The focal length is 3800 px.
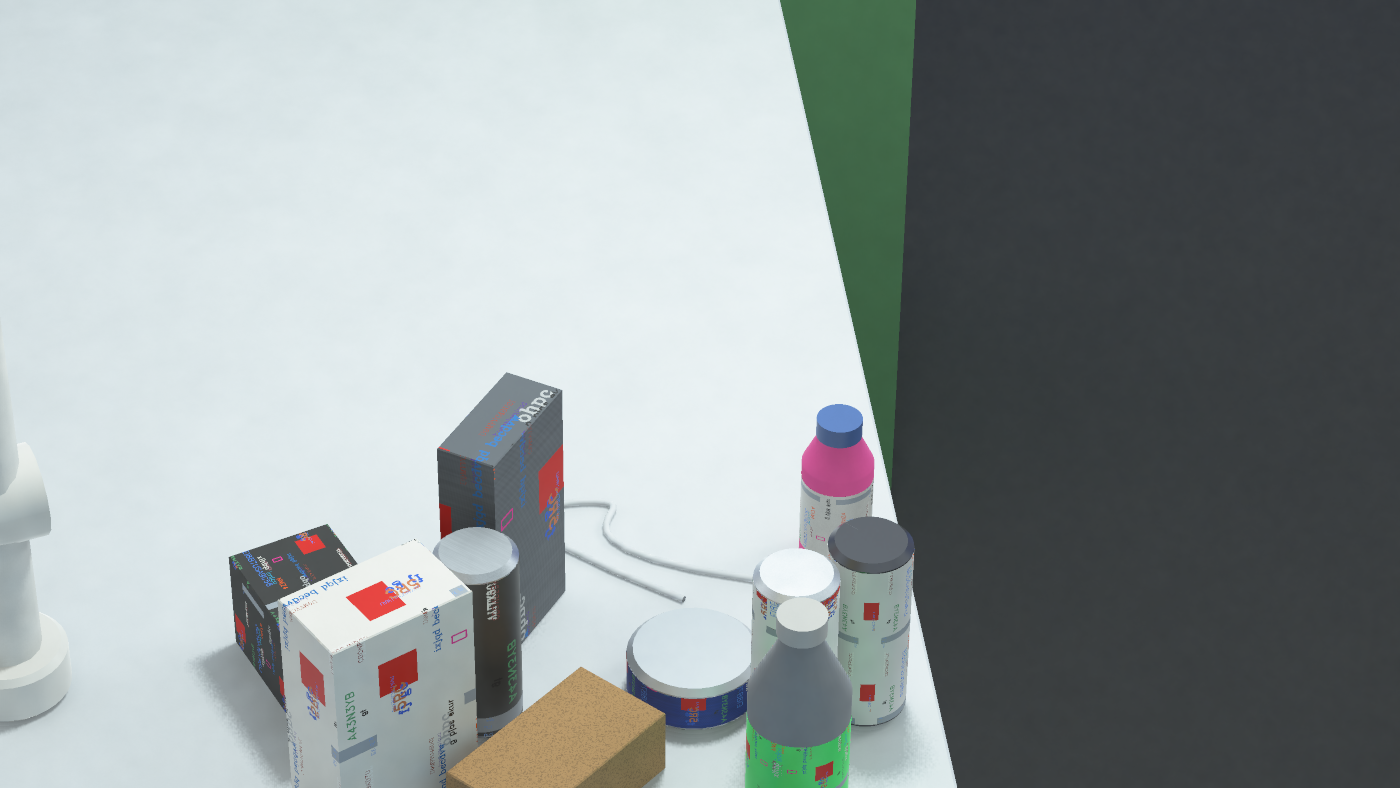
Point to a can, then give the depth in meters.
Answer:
(874,614), 2.326 meters

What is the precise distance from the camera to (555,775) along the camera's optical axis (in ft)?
7.488

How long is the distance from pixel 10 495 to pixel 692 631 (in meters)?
0.435

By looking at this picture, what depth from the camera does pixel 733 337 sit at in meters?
2.711

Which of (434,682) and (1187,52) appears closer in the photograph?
(434,682)

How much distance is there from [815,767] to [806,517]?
11.78 inches

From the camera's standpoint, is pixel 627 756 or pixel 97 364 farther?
pixel 97 364

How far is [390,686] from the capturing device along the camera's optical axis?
2242mm

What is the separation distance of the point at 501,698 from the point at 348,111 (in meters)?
0.726

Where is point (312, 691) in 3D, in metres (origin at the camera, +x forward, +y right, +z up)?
(2.242, -0.229, -0.176)

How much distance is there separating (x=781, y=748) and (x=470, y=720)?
20.8 cm

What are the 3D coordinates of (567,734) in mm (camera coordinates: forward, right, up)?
(2311, -81, -207)

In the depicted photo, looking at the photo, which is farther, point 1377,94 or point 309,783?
point 1377,94

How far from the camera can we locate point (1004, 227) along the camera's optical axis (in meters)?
4.271

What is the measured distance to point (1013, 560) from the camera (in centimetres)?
381.0

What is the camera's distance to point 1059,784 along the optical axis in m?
3.553

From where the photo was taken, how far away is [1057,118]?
14.593 ft

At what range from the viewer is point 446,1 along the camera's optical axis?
306.7 cm
